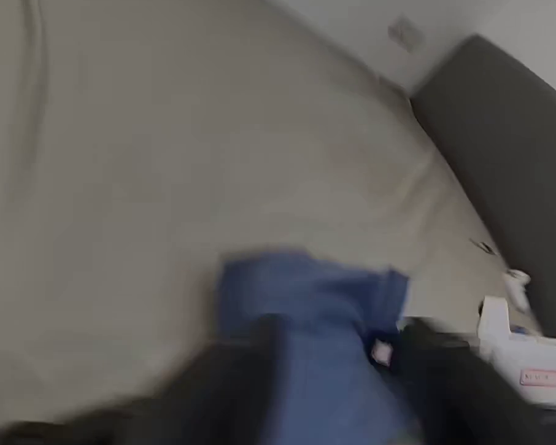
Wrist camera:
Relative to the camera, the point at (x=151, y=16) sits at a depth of 48.6 centimetres.
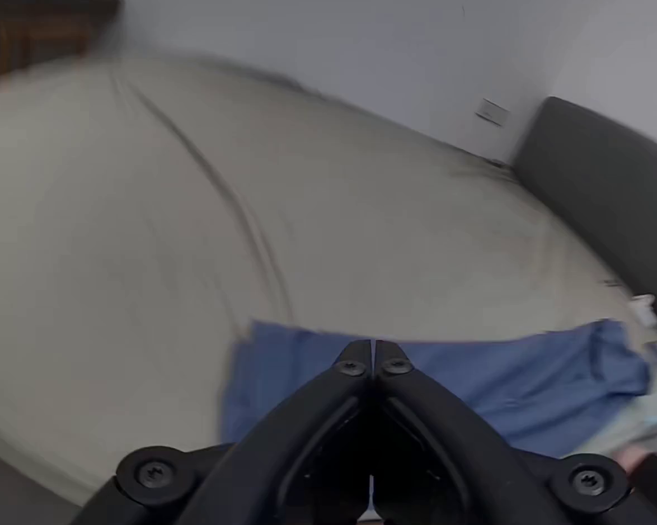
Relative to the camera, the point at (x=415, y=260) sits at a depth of 48.7 centimetres.
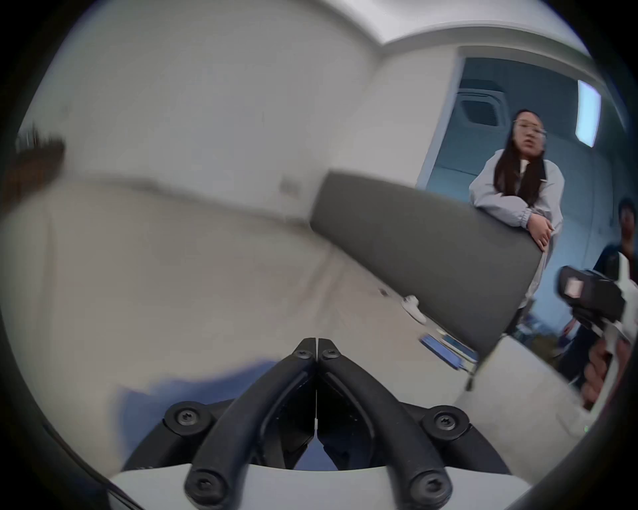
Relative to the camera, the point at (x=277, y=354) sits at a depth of 32.2 centimetres.
